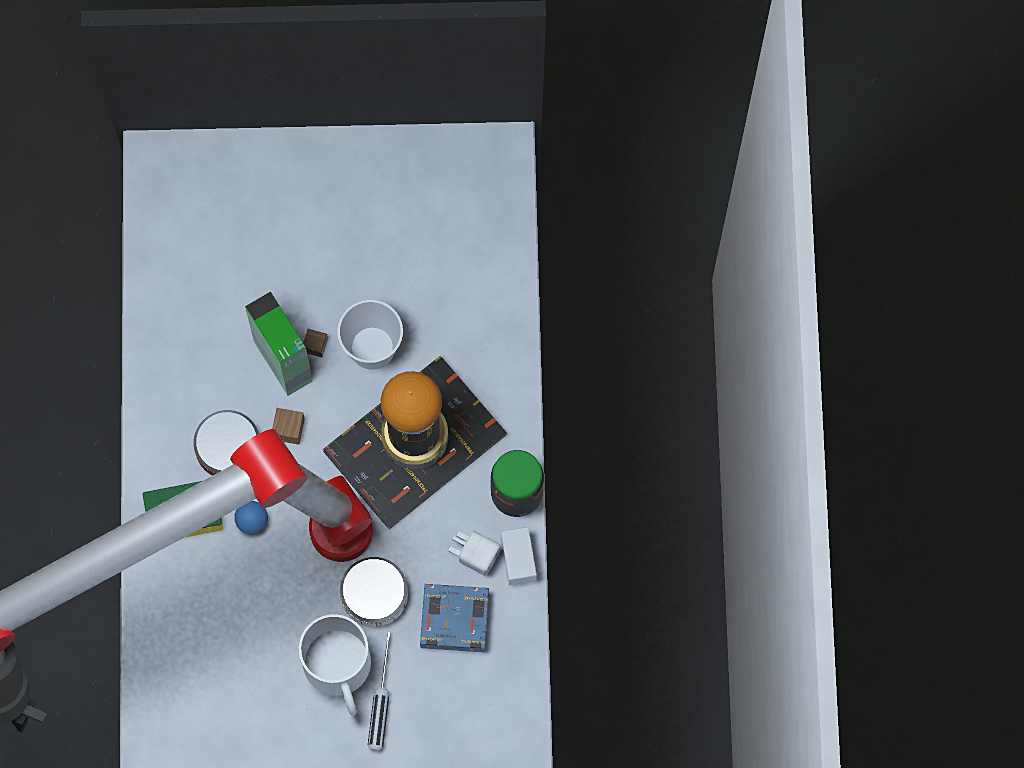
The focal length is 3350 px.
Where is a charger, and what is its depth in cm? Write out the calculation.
Pixel: (476, 551)
Endpoints: (452, 538), (494, 561)
Apparent size = √((494 - 452)² + (561 - 538)²) = 48 px
True size ≈ 6.2 cm
Distance from the camera = focal length · true size / apparent size = 3350 · 6.2 / 48 = 432.7 cm
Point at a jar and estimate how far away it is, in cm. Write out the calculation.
Pixel: (517, 483)
Endpoints: (491, 483), (543, 483)
Apparent size = 543 - 491 = 52 px
True size ≈ 6.5 cm
Distance from the camera = focal length · true size / apparent size = 3350 · 6.5 / 52 = 418.8 cm
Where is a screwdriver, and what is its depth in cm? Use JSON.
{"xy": [379, 711], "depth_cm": 420.2}
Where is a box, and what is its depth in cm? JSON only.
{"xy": [279, 343], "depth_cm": 417.5}
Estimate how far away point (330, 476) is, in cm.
430.0
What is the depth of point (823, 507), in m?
3.764
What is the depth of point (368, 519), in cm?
415.2
